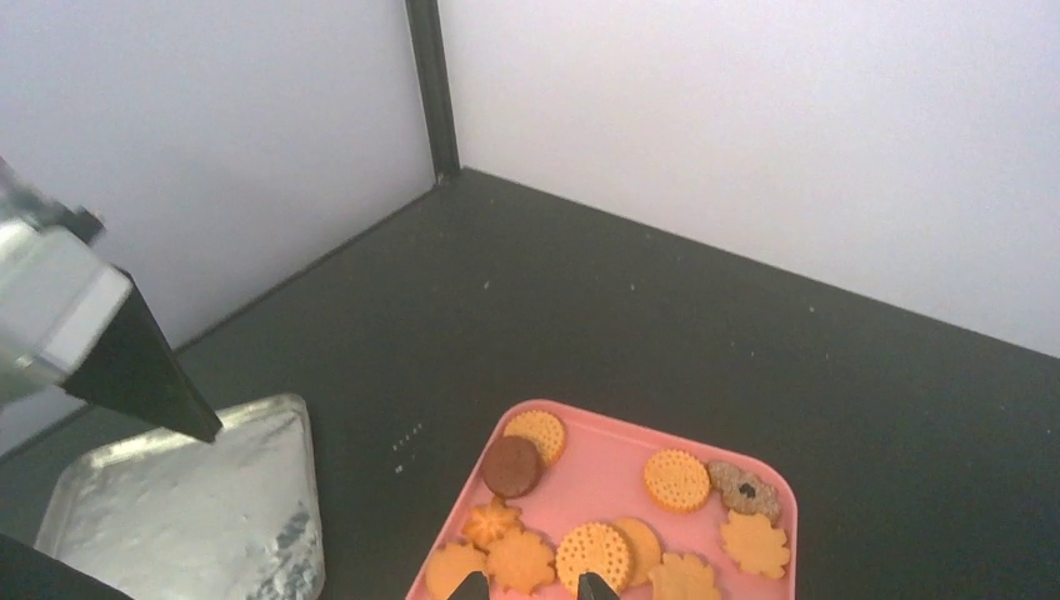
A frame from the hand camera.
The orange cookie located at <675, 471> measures 4.6 cm across.
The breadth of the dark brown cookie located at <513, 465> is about 4.4 cm.
